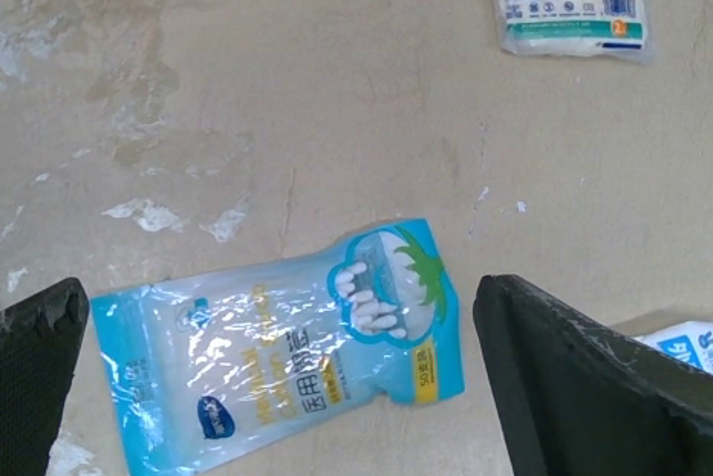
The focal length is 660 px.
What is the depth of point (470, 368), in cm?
33.8
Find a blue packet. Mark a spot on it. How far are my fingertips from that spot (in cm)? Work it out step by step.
Where the fingertips would meet: at (293, 292), depth: about 14.8 cm
Blue packet: at (253, 349), depth: about 31.4 cm
Ahead = object depth - fingertip depth = 31.4 - 14.8 = 16.6 cm
Right of the fingertips: about -2.8 cm
Down from the fingertips: about 5.6 cm
Distance = sqrt(ahead^2 + right^2 + down^2) = sqrt(16.6^2 + (-2.8)^2 + 5.6^2) = 17.7 cm
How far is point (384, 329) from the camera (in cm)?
31.8
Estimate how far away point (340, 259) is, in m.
0.331
